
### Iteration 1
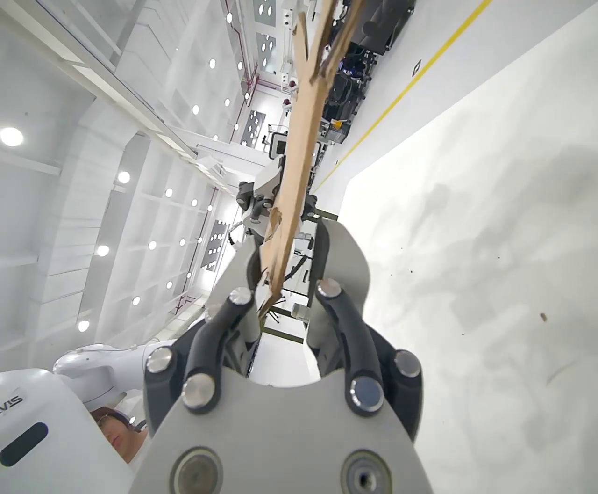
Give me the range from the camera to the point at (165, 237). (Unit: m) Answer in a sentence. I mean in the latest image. The point at (165, 237) is at a depth of 4.40 m.
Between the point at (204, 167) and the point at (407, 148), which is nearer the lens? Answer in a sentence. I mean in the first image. For the point at (407, 148) versus the point at (204, 167), closer to the camera is the point at (407, 148).

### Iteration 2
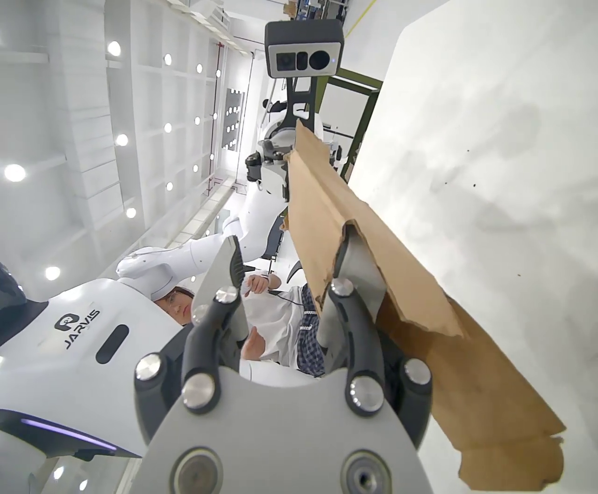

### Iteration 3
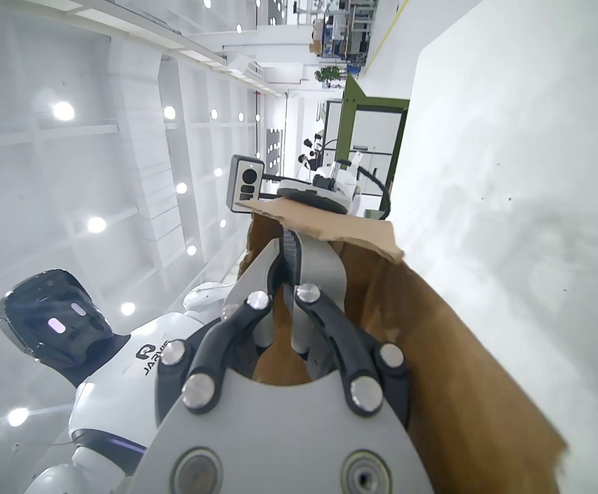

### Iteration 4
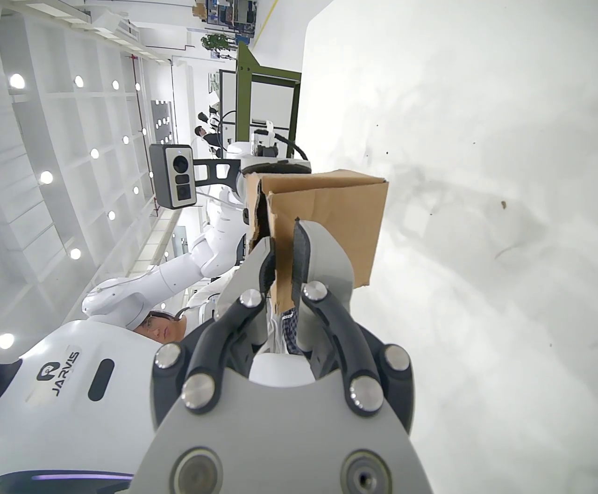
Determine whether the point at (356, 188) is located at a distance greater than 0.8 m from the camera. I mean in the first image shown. no
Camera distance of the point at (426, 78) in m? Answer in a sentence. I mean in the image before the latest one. The distance from the camera to the point at (426, 78) comes out to 0.46 m.
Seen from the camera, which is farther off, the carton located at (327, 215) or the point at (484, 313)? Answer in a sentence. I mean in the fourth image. Of the pair the carton located at (327, 215) and the point at (484, 313), the one farther out is the point at (484, 313).
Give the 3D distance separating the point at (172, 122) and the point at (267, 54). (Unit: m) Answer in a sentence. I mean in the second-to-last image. The real-world distance between the point at (172, 122) and the point at (267, 54) is approximately 1.94 m.
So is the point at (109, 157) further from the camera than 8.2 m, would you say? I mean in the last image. no
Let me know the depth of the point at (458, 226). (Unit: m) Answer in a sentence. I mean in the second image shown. The camera sees the point at (458, 226) at a depth of 0.25 m.
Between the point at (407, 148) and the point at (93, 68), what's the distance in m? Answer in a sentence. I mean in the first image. The direct distance between the point at (407, 148) and the point at (93, 68) works out to 3.39 m.
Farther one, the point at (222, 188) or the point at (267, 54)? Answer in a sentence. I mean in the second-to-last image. Seen from the camera, of the point at (222, 188) and the point at (267, 54) the further one is the point at (222, 188).
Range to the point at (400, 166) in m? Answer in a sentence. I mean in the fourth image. As far as I can tell, the point at (400, 166) is 0.28 m from the camera.
